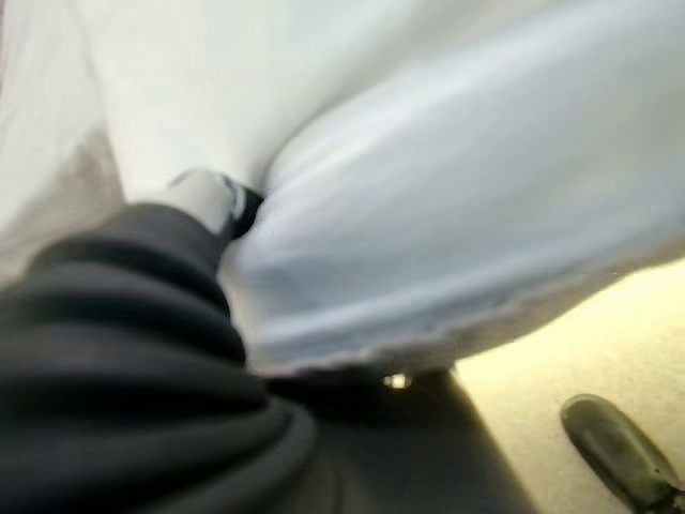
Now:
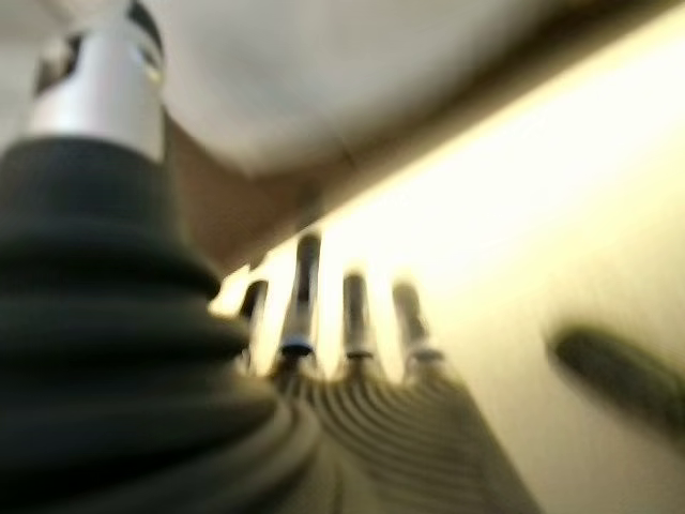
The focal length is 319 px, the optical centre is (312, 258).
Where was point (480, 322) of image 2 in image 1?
[501, 384]
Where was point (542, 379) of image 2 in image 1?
[541, 439]
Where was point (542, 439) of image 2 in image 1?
[531, 482]
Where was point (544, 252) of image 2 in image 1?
[564, 345]
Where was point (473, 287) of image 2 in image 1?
[501, 356]
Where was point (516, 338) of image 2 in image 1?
[528, 403]
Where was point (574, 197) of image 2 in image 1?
[598, 309]
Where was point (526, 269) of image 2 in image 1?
[547, 354]
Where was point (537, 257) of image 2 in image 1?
[558, 347]
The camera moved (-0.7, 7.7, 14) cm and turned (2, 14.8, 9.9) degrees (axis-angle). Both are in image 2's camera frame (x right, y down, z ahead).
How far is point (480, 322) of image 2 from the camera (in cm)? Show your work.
Match in image 1: (501, 384)
Lens distortion: small
With the camera's turn undone = (501, 384) rotated by (-2, -14.8, -9.9) degrees = (421, 357)
Disparity in x = 421 − 480 = -59 px
Pixels from centre = 421 − 312 = 109 px
Depth = (focal length × move right − pixels from centre × move ahead) ÷ disparity = (319 × (-0.7) − 109 × 14) ÷ (-59) = (-223.3 − 1526) ÷ (-59) = -1749.3 ÷ (-59) = 29.6 cm
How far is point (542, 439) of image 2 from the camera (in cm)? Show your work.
Match in image 1: (531, 482)
Lens distortion: small
With the camera's turn undone = (531, 482) rotated by (-2, -14.8, -9.9) degrees = (460, 436)
Disparity in x = 460 − 542 = -82 px
Pixels from centre = 460 − 312 = 148 px
Depth = (focal length × move right − pixels from centre × move ahead) ÷ disparity = (319 × (-0.7) − 148 × 14) ÷ (-82) = (-223.3 − 2072) ÷ (-82) = -2295.3 ÷ (-82) = 28.0 cm
